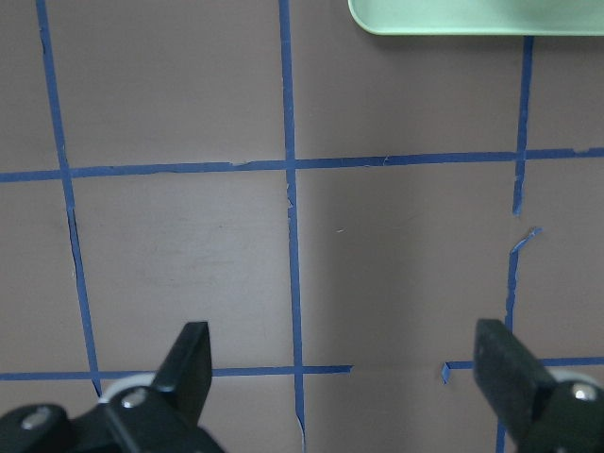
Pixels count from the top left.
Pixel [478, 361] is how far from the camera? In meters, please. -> roughly 0.142 m
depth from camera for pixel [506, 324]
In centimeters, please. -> roughly 49.5 cm
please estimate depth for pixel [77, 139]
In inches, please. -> roughly 18.0 in
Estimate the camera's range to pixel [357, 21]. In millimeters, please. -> roughly 420 mm
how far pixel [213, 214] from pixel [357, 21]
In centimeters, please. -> roughly 24.1 cm
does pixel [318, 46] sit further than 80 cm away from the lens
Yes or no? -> no
